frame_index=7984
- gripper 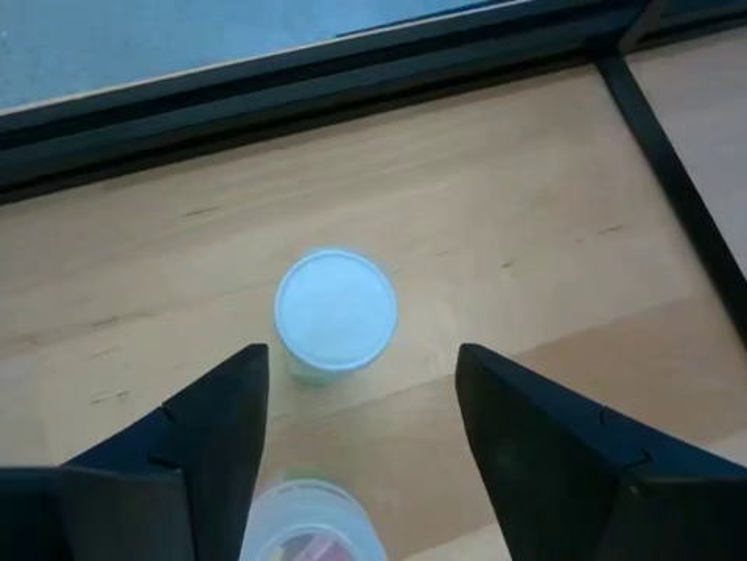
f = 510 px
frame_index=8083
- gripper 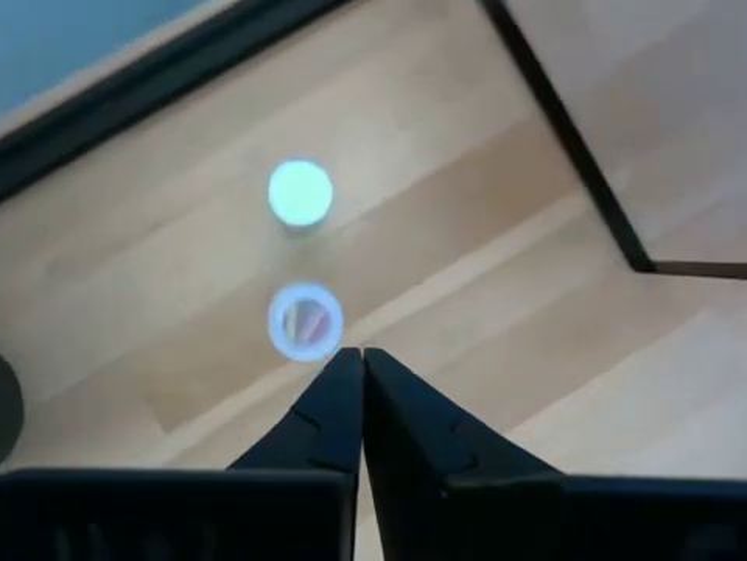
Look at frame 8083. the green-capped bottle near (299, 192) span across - 2.6 centimeters
